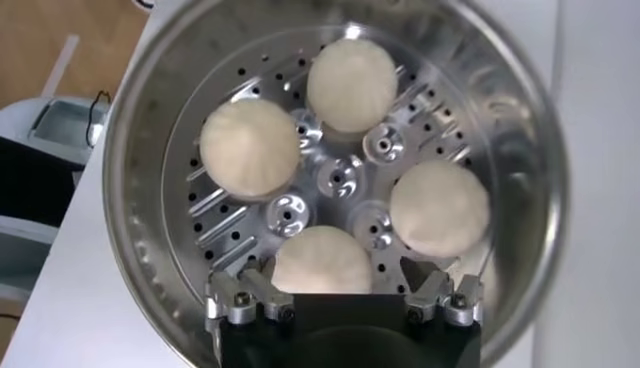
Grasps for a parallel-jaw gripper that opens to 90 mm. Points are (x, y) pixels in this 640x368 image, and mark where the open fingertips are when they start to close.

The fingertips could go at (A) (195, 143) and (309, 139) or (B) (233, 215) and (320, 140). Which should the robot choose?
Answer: A

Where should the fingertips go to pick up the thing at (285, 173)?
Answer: [[199, 175], [305, 127]]

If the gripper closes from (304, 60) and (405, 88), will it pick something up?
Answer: Yes

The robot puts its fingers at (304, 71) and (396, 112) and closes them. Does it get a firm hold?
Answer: Yes

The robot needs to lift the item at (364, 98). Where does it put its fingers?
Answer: [[299, 74], [401, 110]]

